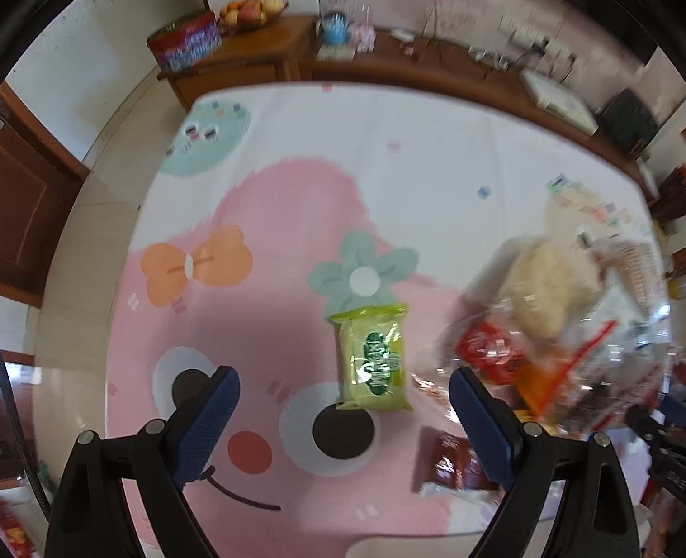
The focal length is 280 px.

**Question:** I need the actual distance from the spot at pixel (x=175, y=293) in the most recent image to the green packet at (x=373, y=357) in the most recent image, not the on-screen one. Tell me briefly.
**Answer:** Around 6.2 inches.

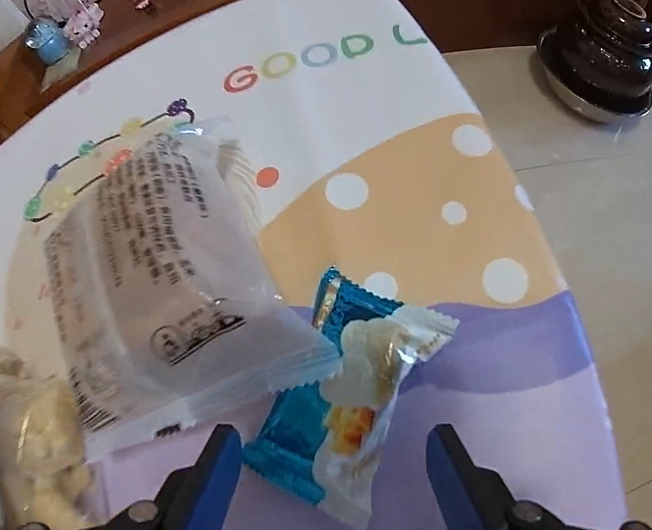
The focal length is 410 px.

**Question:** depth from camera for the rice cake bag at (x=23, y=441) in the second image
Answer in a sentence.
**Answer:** The rice cake bag at (x=23, y=441) in the second image sits about 4.7 inches away.

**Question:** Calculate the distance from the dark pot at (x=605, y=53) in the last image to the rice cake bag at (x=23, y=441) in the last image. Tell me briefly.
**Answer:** Roughly 45.0 inches.

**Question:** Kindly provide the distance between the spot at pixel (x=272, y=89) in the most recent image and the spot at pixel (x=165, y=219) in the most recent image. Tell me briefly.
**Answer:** Just about 4.2 inches.

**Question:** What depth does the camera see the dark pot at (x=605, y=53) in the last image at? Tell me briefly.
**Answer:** 27.3 inches, roughly.

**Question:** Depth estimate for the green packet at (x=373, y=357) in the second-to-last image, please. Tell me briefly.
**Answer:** Estimated at 6.3 inches.

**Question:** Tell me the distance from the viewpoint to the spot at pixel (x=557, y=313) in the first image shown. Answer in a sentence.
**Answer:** It's 5.4 inches away.

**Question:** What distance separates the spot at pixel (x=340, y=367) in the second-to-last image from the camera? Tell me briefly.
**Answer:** Roughly 6.9 inches.

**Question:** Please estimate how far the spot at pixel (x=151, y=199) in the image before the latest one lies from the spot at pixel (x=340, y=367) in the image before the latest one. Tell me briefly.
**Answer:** Approximately 9.3 inches.

